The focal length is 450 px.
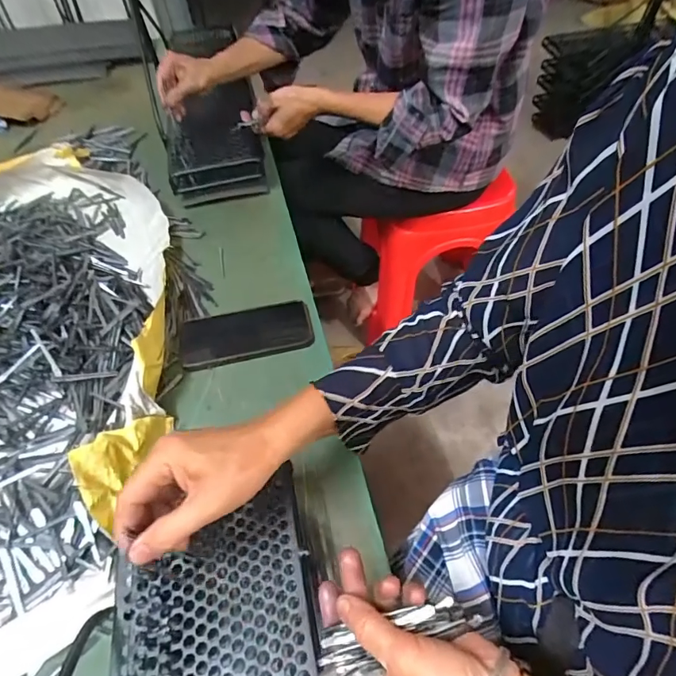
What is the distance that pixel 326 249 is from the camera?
43.12 inches

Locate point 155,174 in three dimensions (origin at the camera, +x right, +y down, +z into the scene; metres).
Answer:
(-0.356, -0.320, 0.902)

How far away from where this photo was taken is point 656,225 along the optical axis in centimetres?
22.6

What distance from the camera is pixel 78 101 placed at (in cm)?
125.5

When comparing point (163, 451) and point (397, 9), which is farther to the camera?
point (397, 9)

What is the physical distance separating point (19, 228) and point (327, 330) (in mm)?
820

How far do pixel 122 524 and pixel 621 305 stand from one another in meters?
0.344

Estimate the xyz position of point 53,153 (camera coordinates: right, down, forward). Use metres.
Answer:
(-0.492, -0.320, 0.807)

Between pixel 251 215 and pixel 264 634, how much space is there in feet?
2.013

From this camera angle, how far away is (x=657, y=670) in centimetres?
22.7

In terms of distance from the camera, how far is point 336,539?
0.432 meters

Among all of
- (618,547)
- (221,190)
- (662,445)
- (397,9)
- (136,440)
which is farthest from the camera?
(221,190)

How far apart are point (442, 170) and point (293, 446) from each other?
26.15 inches

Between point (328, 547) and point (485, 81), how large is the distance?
64.9cm

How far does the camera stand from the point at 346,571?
316 mm

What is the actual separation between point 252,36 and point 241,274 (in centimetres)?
49.7

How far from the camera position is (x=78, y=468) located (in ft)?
1.325

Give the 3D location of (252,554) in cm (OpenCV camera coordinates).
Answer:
(-6.8, 17.5, 36.3)

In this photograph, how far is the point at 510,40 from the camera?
2.027 ft

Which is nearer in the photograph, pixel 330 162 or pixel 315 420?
pixel 315 420

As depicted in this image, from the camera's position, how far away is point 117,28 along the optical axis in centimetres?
114.9

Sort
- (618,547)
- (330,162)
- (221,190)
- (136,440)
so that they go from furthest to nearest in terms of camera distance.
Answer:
1. (330,162)
2. (221,190)
3. (136,440)
4. (618,547)

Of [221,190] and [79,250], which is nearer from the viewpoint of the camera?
[79,250]
